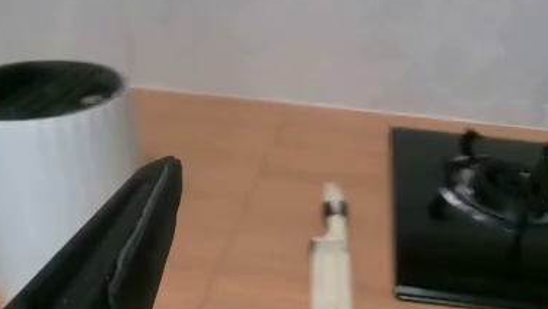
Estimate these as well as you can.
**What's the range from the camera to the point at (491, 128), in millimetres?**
About 874 mm.

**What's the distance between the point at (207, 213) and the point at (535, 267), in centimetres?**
About 40.2 cm.

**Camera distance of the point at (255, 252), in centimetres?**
About 54.7 cm.

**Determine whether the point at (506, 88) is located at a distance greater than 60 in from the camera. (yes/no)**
No.

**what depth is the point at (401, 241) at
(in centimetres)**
About 56.3 cm.

